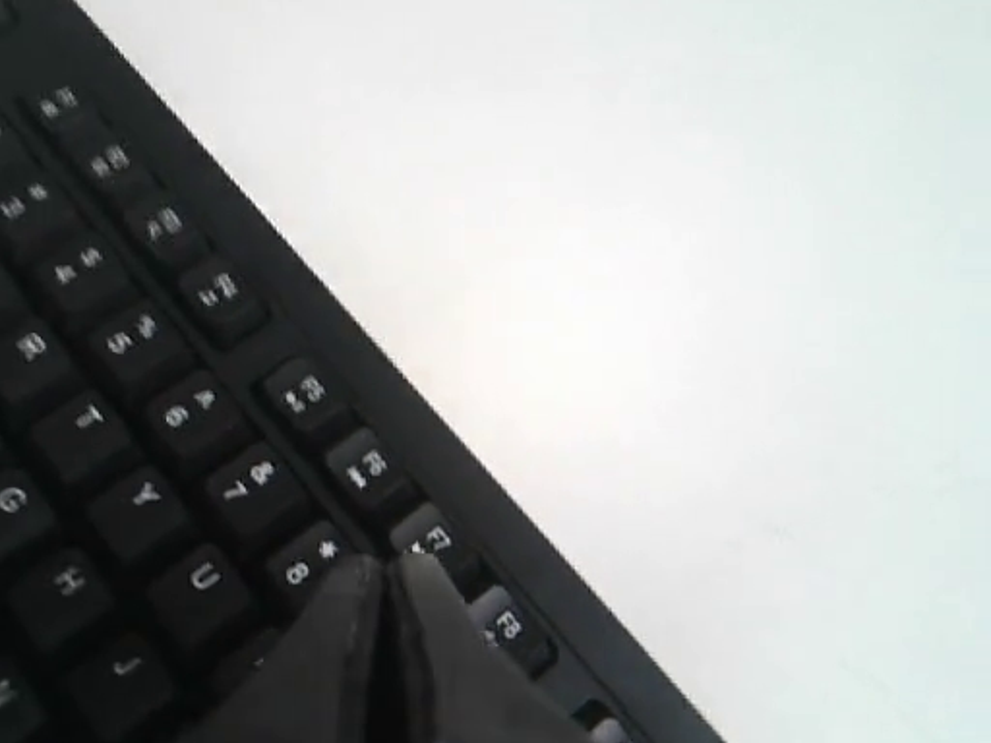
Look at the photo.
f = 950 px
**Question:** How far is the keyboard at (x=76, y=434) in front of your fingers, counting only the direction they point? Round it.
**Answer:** 7 cm in the pointing direction.

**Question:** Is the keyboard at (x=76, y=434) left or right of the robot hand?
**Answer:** Easy: left.

